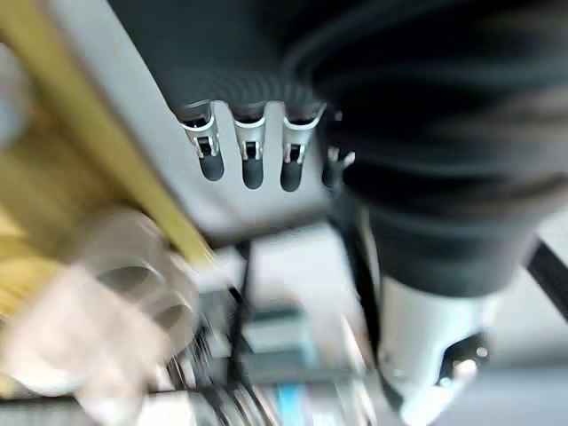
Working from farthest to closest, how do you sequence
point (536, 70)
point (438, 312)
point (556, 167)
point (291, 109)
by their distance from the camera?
1. point (438, 312)
2. point (291, 109)
3. point (556, 167)
4. point (536, 70)

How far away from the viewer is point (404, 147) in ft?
0.187

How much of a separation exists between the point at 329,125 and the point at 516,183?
0.067m

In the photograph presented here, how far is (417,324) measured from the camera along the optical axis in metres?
0.193

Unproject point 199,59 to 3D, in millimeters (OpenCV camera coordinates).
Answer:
(-20, -37, 60)

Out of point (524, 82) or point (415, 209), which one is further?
point (415, 209)

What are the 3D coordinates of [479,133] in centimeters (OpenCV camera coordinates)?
(3.5, -1.8, 5.2)

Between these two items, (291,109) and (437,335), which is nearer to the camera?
(291,109)

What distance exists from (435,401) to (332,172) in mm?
260

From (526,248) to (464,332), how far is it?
0.096 m

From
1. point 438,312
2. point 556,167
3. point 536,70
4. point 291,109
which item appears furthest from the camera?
point 438,312

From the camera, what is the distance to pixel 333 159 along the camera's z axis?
0.123 meters

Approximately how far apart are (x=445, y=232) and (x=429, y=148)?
62 mm

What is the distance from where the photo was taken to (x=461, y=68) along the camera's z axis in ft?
0.152

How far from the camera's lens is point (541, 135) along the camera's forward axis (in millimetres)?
49

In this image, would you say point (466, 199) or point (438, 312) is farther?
point (438, 312)

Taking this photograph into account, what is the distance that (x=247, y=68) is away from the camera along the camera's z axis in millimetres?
63

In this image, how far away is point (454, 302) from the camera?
160 mm

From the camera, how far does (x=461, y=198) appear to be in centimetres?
9.4

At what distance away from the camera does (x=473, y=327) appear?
0.612ft

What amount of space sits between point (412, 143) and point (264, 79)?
3.8 cm

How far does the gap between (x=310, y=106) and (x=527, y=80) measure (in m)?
0.051

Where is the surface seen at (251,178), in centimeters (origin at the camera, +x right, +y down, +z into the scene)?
(-2.4, -3.2, 17.5)
